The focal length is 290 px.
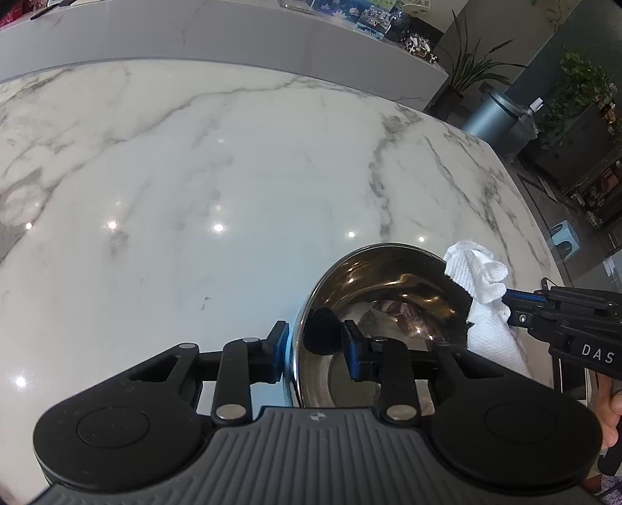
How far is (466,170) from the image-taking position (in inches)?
15.65

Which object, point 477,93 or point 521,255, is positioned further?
point 477,93

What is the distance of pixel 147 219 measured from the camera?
0.175 metres

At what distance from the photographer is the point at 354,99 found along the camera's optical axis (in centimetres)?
36.6

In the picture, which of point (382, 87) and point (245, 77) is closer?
point (245, 77)

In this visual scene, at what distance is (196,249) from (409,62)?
1.476 m

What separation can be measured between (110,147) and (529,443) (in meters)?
0.296

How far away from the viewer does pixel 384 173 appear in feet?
0.978

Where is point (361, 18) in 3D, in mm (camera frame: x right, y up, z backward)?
(209, 1117, -993)

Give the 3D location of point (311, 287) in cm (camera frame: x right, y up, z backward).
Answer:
(-0.4, -2.0, -20.0)

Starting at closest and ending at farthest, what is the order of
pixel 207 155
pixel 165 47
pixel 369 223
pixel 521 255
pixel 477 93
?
pixel 207 155 → pixel 369 223 → pixel 521 255 → pixel 165 47 → pixel 477 93

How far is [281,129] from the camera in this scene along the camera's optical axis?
0.890 feet

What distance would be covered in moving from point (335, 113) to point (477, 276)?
27.0 cm

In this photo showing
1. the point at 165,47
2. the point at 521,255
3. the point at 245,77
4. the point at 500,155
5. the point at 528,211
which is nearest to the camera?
the point at 245,77

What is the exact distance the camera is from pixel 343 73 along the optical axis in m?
1.192

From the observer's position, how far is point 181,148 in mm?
215

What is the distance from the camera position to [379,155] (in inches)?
12.35

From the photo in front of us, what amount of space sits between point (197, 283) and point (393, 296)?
0.125 m

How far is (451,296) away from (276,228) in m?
0.132

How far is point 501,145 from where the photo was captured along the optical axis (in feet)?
5.329

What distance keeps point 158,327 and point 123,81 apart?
28.6cm

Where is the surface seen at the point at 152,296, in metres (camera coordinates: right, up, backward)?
(-0.099, -0.023, -0.155)

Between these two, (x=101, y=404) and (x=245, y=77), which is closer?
(x=101, y=404)
